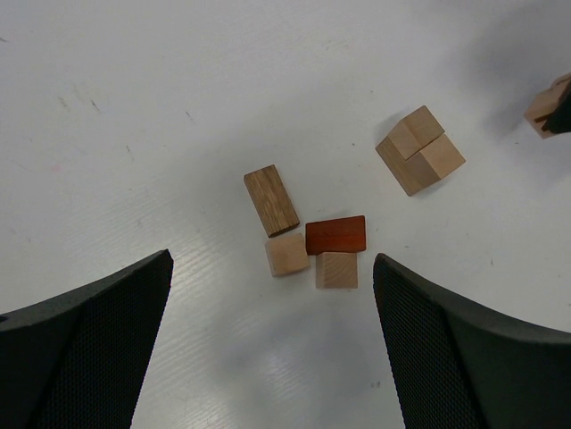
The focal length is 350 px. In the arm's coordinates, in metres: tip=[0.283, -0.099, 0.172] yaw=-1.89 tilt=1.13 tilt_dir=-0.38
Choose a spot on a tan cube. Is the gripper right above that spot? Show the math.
Tan cube: pixel (288, 258)
Where the gripper would land: (257, 281)
Offset right in the image ≈ 0.024 m
Offset up in the image ≈ 0.016 m
Image right, in the arm's axes = (cos(yaw), sin(yaw)) = (cos(-1.89), sin(-1.89)) = (-0.314, -0.949)
Image up, in the arm's axes = (-sin(yaw), cos(yaw)) = (0.949, -0.314)
Move = offset right × image right + offset up × image up = 0.024 × (-0.314, -0.949) + 0.016 × (0.949, -0.314) = (0.008, -0.028) m
Goal = tip + move = (0.283, -0.099) + (0.008, -0.028) = (0.291, -0.127) m
Distance to move = √(0.008² + (-0.028)²) = 0.029 m
Lined up (within 0.02 m)? 0.029 ≥ 0.02, so no
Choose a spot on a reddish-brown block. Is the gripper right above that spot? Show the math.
Reddish-brown block: pixel (337, 234)
Where the gripper would land: (257, 281)
Offset right in the image ≈ 0.067 m
Offset up in the image ≈ 0.039 m
Image right, in the arm's axes = (cos(yaw), sin(yaw)) = (cos(-1.89), sin(-1.89)) = (-0.314, -0.949)
Image up, in the arm's axes = (-sin(yaw), cos(yaw)) = (0.949, -0.314)
Move = offset right × image right + offset up × image up = 0.067 × (-0.314, -0.949) + 0.039 × (0.949, -0.314) = (0.016, -0.076) m
Goal = tip + move = (0.283, -0.099) + (0.016, -0.076) = (0.299, -0.175) m
Distance to move = √(0.016² + (-0.076)²) = 0.078 m
Lined up (within 0.02 m)? 0.078 ≥ 0.02, so no
